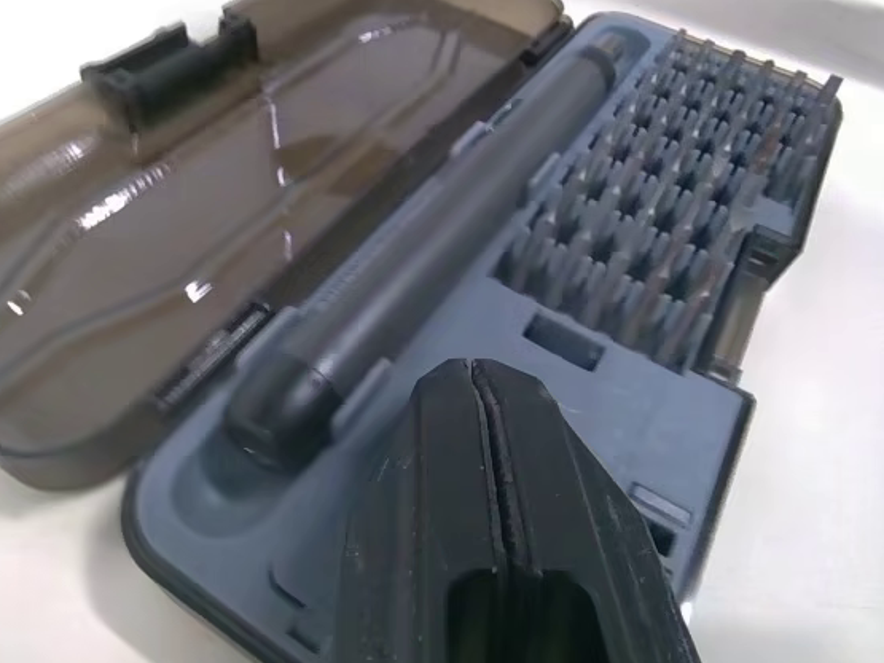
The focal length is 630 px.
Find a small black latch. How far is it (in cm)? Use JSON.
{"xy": [145, 82], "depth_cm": 17.1}
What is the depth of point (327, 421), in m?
0.099
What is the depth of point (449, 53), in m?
0.204
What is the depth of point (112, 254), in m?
0.142
